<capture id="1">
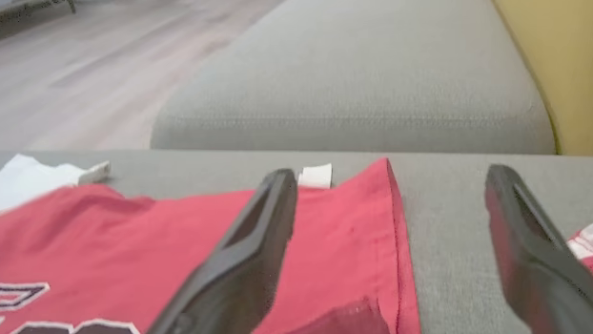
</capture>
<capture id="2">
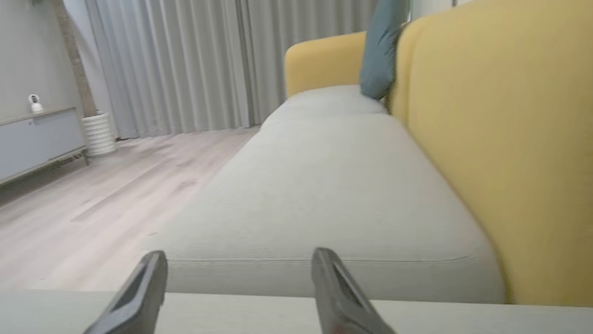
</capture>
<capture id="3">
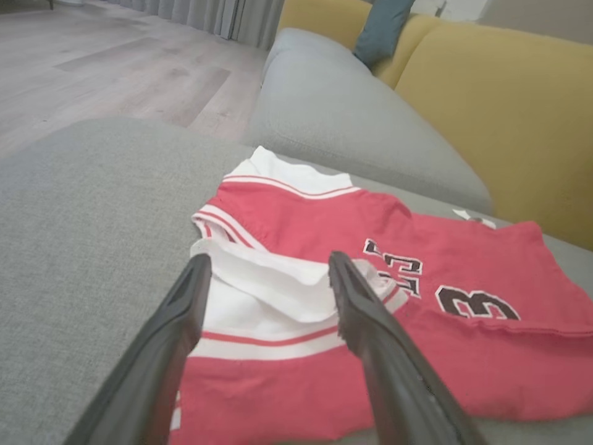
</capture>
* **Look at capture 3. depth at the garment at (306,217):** 0.292 meters
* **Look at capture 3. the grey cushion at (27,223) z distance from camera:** 0.200 meters
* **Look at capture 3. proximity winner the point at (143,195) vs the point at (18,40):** the point at (143,195)
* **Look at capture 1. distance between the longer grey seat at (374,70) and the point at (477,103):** 0.161 meters
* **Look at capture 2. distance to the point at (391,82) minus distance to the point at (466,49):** 0.880 meters
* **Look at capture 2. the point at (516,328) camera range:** 0.319 meters
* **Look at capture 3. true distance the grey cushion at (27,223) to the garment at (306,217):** 0.226 meters
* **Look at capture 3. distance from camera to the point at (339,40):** 2.525 meters
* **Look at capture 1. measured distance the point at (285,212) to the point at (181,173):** 0.363 meters
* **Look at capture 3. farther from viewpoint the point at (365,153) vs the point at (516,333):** the point at (365,153)
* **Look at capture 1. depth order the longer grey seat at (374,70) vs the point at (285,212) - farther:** the longer grey seat at (374,70)
